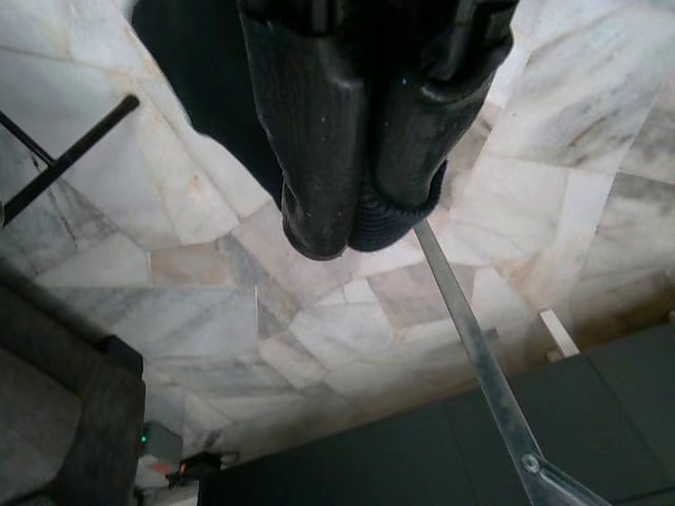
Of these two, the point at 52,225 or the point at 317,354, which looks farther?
the point at 317,354

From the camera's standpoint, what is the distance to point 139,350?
1.218m

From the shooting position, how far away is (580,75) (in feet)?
2.645

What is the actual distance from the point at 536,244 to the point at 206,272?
84.7cm

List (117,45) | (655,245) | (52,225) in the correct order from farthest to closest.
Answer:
1. (655,245)
2. (52,225)
3. (117,45)

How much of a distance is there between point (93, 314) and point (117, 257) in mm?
225

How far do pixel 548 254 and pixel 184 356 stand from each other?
1.082m

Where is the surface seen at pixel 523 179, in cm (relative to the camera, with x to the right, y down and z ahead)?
(42.3, -18.1, 94.8)

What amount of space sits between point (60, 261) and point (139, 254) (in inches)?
7.21

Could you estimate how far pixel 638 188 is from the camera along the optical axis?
0.995m

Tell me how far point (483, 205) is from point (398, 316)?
41.6 centimetres

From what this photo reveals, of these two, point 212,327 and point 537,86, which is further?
point 212,327

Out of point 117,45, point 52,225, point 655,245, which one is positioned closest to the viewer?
point 117,45

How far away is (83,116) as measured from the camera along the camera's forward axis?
770mm

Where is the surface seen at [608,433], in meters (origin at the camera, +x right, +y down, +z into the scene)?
(0.586, 0.378, 0.898)

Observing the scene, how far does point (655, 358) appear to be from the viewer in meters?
0.949

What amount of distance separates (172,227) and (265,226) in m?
0.208

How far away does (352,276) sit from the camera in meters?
1.103

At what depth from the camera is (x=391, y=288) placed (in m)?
1.144

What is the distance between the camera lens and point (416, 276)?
3.688 feet

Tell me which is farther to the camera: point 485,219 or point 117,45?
point 485,219

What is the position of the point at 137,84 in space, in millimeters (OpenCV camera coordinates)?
(-358, -313, 744)

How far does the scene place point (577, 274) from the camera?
1.181 meters
